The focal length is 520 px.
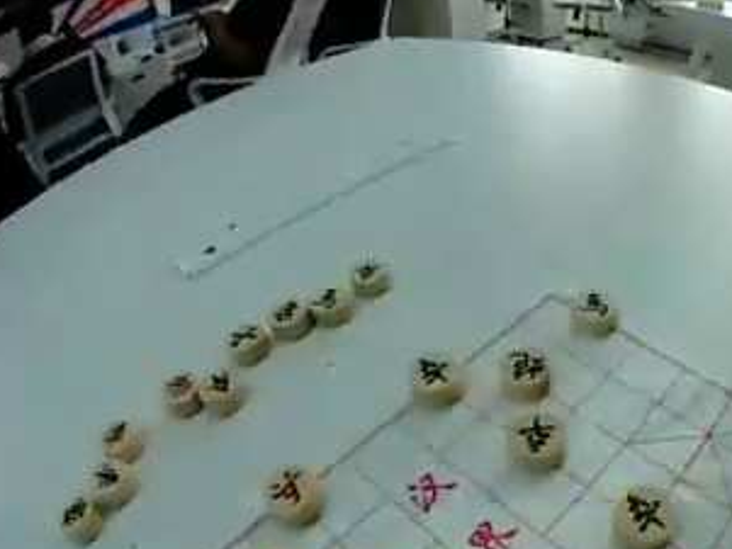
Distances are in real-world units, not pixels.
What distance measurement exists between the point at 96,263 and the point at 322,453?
0.360m

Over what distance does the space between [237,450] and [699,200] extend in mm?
385

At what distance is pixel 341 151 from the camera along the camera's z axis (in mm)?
541

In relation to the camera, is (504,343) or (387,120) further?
(387,120)

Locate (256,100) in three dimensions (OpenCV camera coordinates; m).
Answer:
(-0.194, -0.300, 0.834)

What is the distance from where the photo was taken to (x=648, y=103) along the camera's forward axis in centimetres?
54.8

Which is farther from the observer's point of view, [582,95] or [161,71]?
[161,71]

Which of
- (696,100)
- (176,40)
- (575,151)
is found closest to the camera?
(575,151)

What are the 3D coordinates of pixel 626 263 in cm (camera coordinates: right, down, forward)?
(16.7, -1.1, 30.2)

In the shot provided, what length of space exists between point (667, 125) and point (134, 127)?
1943mm

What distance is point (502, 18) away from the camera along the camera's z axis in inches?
153.87

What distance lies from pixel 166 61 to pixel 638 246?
113.01 inches

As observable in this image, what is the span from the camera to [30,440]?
28.5 cm

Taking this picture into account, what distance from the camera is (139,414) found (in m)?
0.283

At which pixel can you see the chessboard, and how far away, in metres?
(706,455), 0.182 metres

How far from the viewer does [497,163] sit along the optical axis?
45.0cm

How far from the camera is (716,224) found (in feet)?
1.052

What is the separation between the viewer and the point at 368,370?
0.890ft
